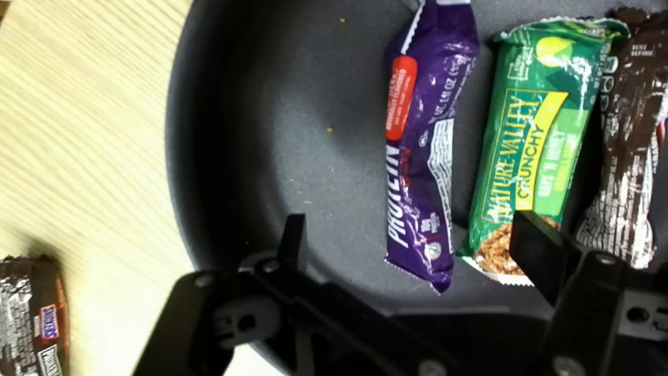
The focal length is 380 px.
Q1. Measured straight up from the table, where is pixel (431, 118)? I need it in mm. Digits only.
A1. 34

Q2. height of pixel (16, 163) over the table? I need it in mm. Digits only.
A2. 0

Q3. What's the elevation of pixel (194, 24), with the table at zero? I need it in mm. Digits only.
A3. 63

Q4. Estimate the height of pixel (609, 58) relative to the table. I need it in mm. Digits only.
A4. 21

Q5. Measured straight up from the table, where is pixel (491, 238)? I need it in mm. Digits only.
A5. 25

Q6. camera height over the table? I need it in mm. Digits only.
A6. 204

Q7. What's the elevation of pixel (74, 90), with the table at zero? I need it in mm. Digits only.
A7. 0

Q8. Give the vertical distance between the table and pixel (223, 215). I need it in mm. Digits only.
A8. 39

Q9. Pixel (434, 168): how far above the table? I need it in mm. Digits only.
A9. 31

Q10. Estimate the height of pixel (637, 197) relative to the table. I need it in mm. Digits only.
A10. 36

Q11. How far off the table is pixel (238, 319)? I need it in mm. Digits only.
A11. 127

